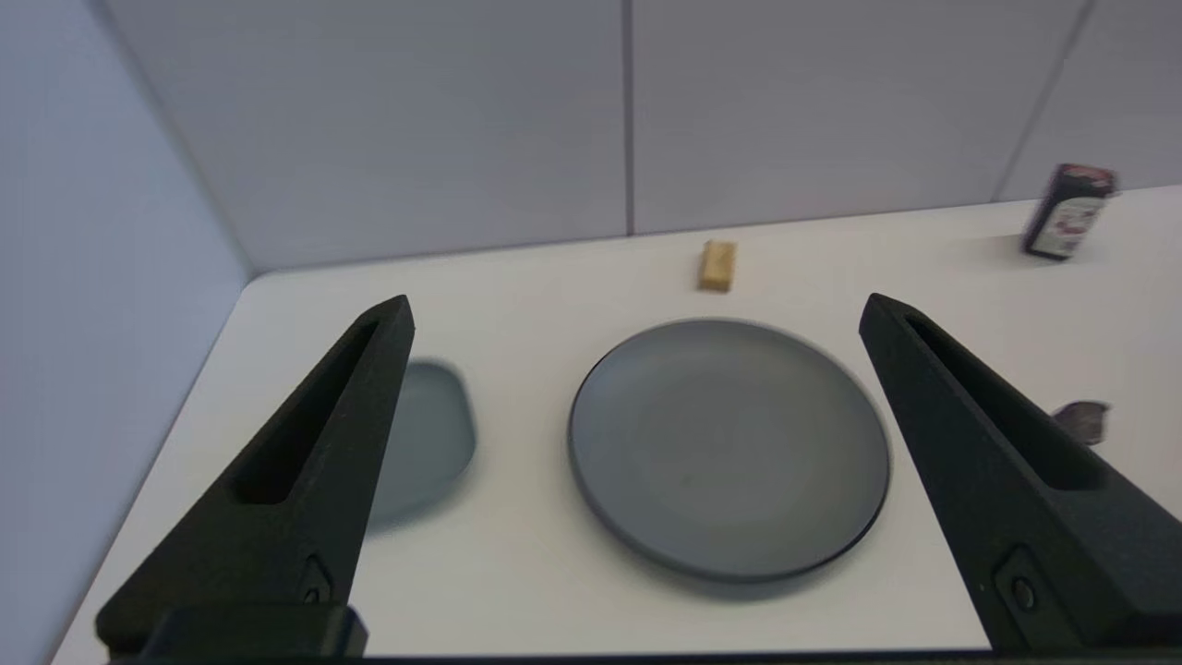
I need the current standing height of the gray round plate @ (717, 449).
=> I'd say 2.1 centimetres.
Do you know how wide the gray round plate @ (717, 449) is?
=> It's about 21.8 centimetres across.
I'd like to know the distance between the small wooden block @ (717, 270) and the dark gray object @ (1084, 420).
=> They're about 29.9 centimetres apart.
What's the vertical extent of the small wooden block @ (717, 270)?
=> Its top is 1.7 centimetres up.
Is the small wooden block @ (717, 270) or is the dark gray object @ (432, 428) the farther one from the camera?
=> The more distant is the small wooden block.
